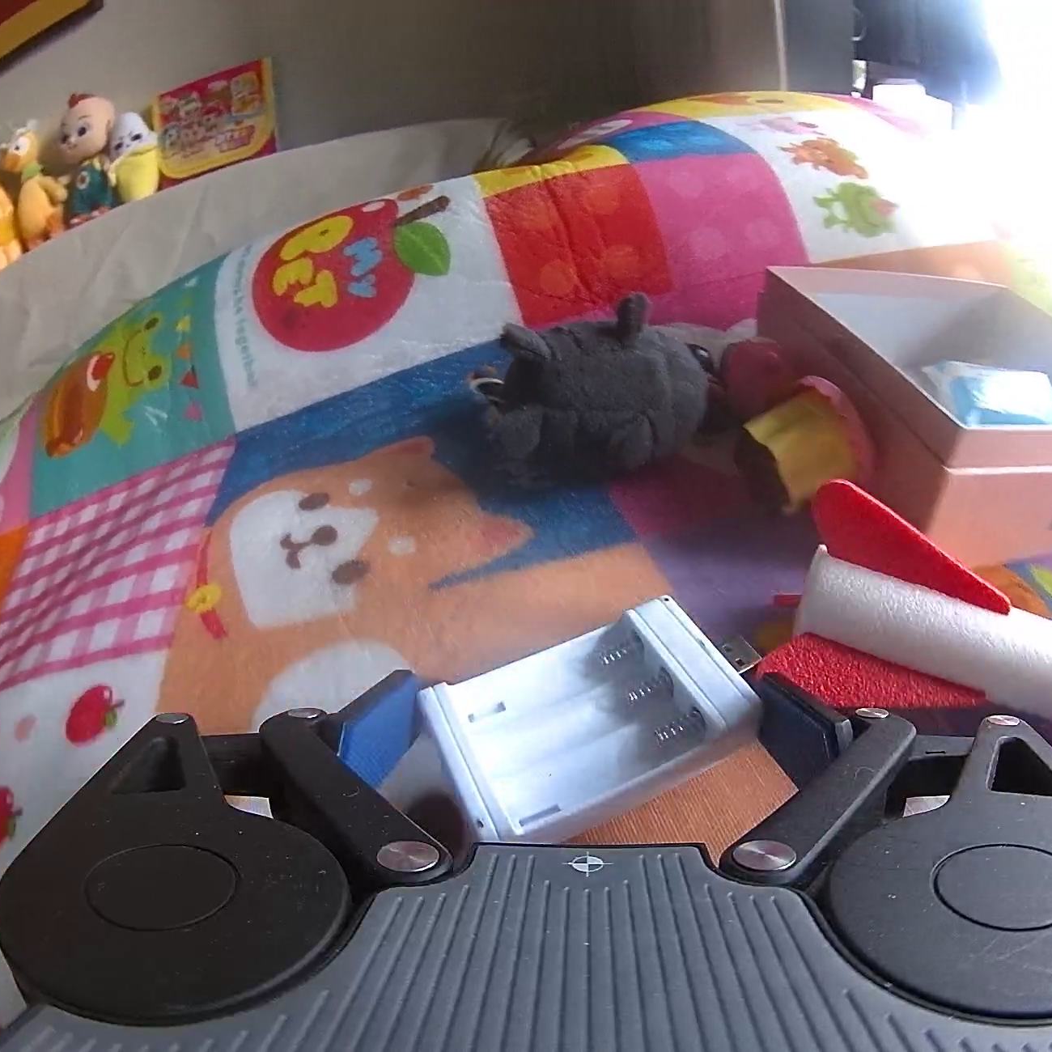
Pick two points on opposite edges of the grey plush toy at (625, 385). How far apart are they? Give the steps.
Physical size ~ 10.2 cm
Edges: (482, 420), (709, 366)
Size in the image = sqrt((709 - 482)**2 + (420 - 366)**2) = 233 px
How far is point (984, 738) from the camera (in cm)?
7.7
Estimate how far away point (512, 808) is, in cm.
11.6
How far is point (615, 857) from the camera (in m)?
0.061
